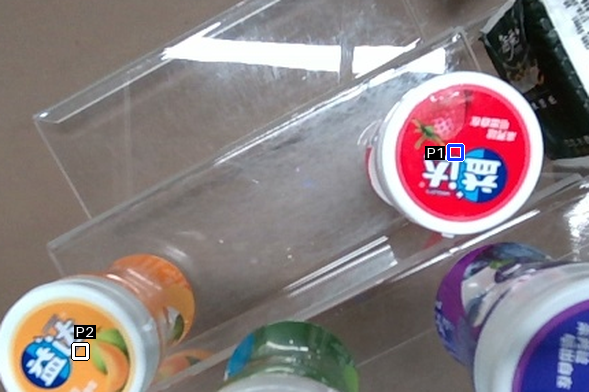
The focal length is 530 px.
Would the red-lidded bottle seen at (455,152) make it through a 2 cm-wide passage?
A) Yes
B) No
B
